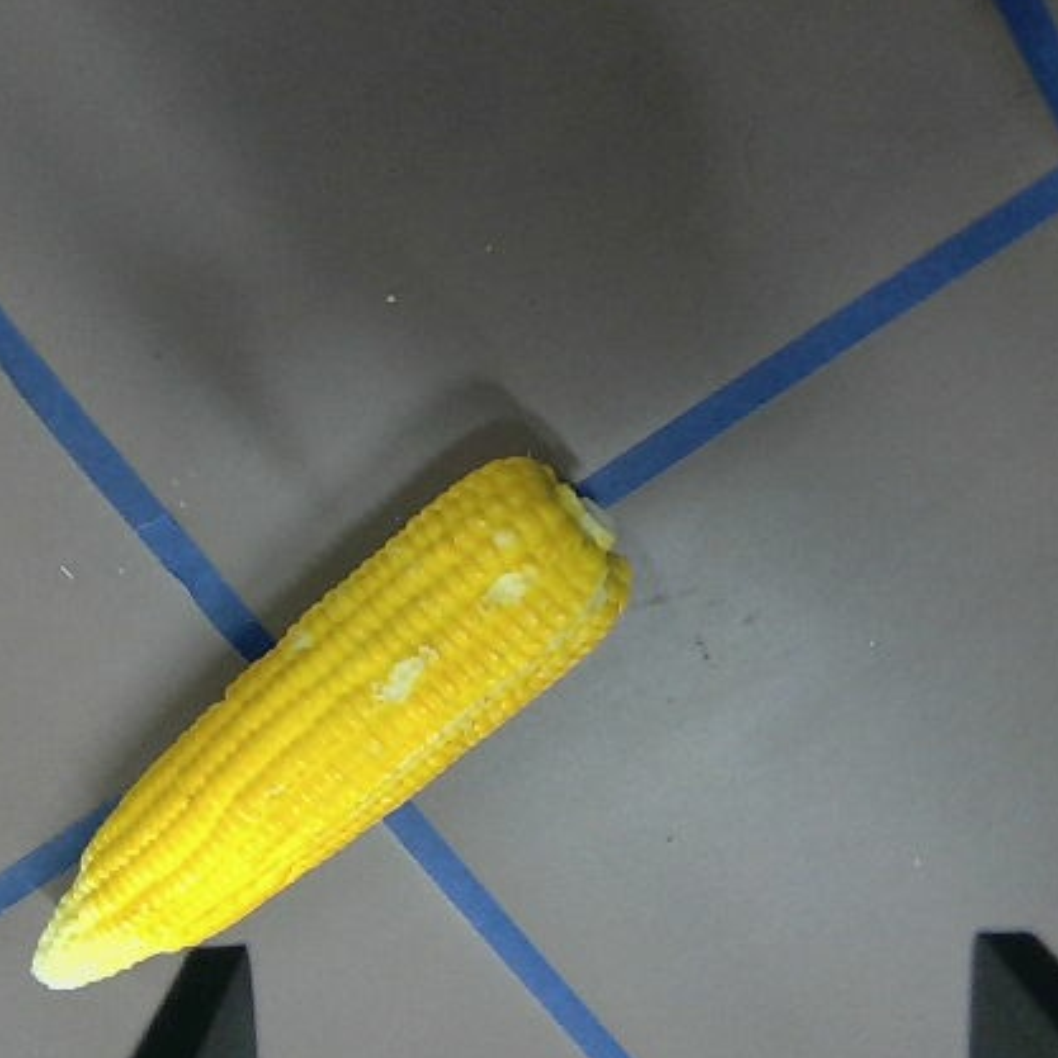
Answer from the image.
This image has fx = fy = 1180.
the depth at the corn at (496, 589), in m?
Approx. 0.256 m

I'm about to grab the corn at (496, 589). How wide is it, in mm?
Approx. 47 mm

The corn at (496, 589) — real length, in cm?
Approx. 18.0 cm

